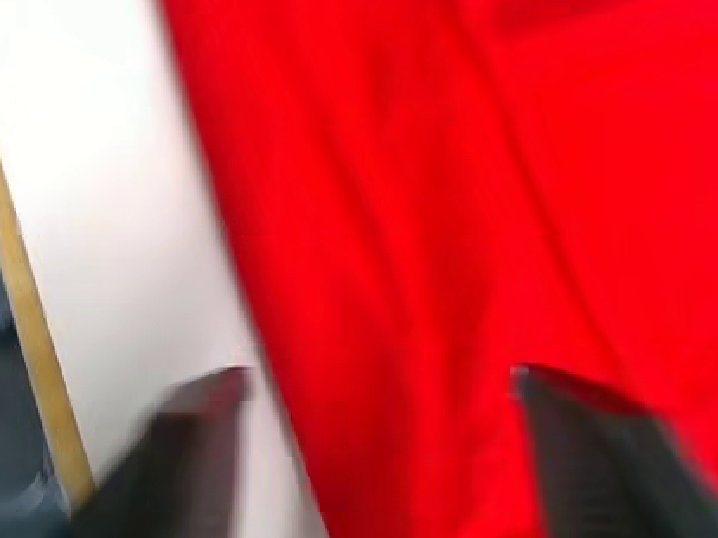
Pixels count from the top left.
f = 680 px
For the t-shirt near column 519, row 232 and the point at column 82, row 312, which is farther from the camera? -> the t-shirt near column 519, row 232
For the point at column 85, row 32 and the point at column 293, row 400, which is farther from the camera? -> the point at column 85, row 32
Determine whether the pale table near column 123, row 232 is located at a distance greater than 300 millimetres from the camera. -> no
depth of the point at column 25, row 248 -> 135 millimetres
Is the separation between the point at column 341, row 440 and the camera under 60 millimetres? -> no
